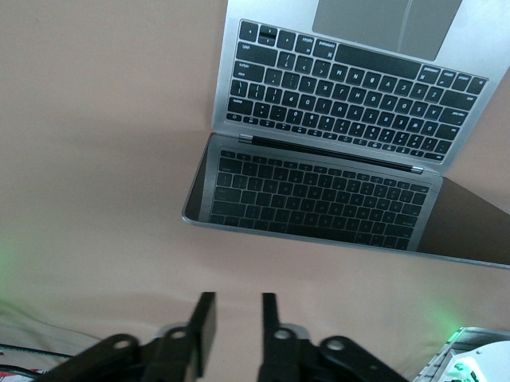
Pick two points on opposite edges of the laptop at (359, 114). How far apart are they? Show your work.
Actual size ≈ 30.0 cm
Opposite edges: (215, 98), (472, 128)
Size in pixels = √((472 - 215)² + (128 - 98)²) = 259 px
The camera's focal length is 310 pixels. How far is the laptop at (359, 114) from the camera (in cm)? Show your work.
Depth = focal length · actual size / size in pixels = 310 · 30.0 / 259 = 35.9 cm
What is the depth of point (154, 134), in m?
0.354
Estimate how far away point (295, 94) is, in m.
0.331
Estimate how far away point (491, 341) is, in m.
0.591
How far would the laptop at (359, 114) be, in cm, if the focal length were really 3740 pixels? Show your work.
Depth = focal length · actual size / size in pixels = 3740 · 30.0 / 259 = 433.2 cm
